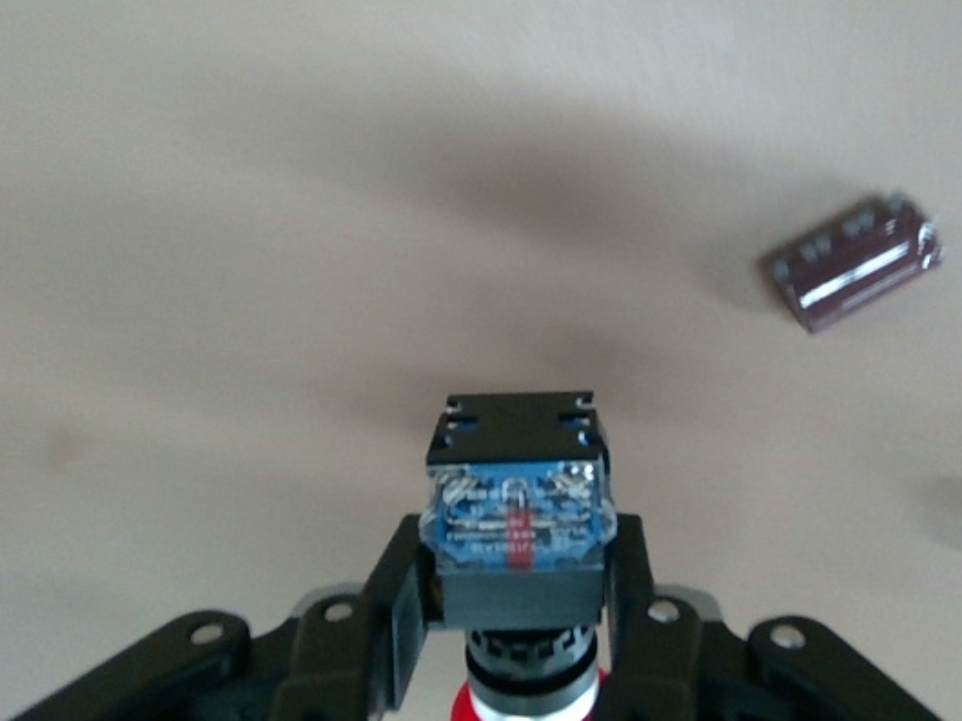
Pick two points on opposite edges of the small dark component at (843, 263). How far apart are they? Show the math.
True size ≈ 5.4 cm
Endpoints: (781, 298), (927, 217)
Apparent size = √((927 − 781)² + (298 − 217)²) = 167 px
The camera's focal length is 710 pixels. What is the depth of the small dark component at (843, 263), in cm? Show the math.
Distance from the camera = focal length × true size ÷ apparent size = 710 × 5.4 ÷ 167 = 23.0 cm
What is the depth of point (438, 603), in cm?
14.3
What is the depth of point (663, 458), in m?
0.285
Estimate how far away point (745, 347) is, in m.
0.271
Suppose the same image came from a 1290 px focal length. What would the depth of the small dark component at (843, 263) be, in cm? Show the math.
Distance from the camera = focal length × true size ÷ apparent size = 1290 × 5.4 ÷ 167 = 41.7 cm
